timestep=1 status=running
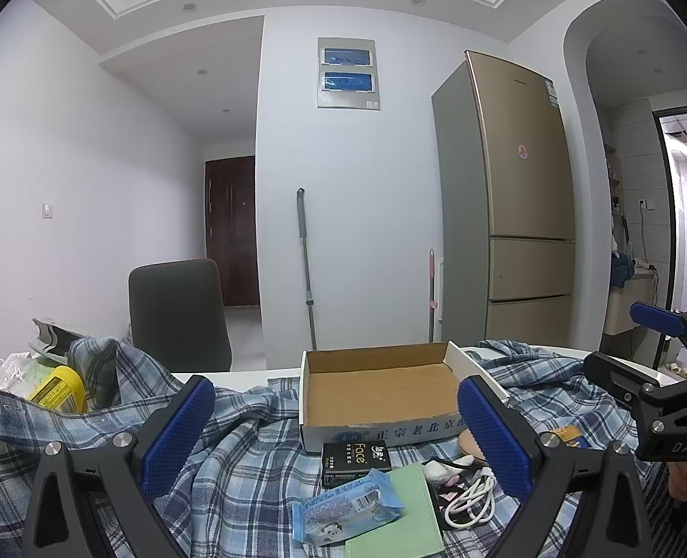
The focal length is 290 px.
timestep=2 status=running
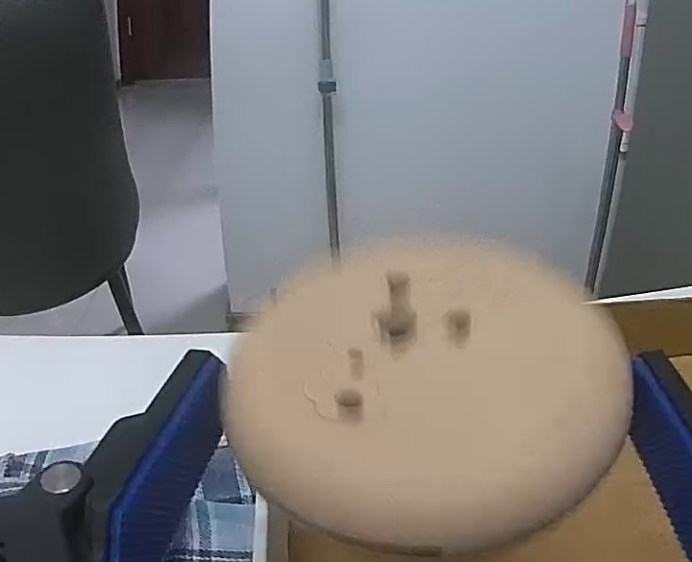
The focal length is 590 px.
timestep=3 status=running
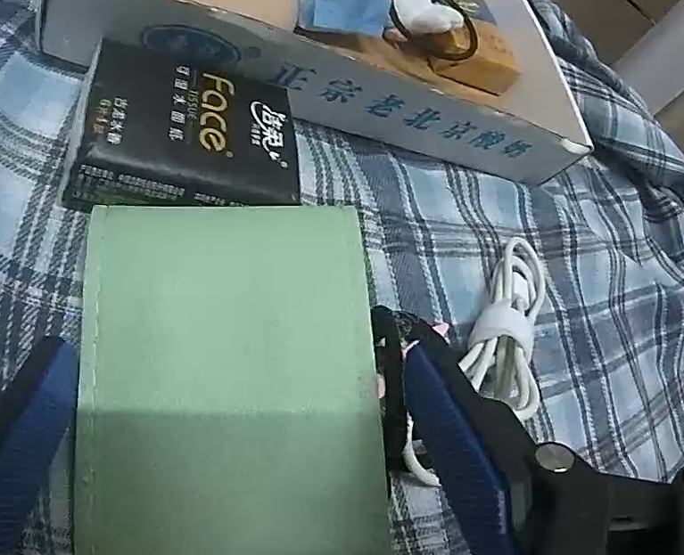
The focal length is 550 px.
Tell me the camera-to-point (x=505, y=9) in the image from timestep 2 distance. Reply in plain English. Close to 4 feet.
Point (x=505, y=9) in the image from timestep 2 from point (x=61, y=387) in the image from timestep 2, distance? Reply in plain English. Close to 4 feet.
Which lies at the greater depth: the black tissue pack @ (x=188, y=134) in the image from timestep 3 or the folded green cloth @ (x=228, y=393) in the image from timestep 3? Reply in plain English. The black tissue pack, I'd say.
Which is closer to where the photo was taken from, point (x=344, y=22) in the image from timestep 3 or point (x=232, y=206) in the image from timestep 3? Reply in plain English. Pretty sure it's point (x=232, y=206) in the image from timestep 3.
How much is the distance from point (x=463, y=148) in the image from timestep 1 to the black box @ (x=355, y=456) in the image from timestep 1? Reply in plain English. I get 4 feet.
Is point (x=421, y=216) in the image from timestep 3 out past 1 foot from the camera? No
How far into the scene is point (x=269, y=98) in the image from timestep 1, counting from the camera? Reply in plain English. Approximately 4 feet.
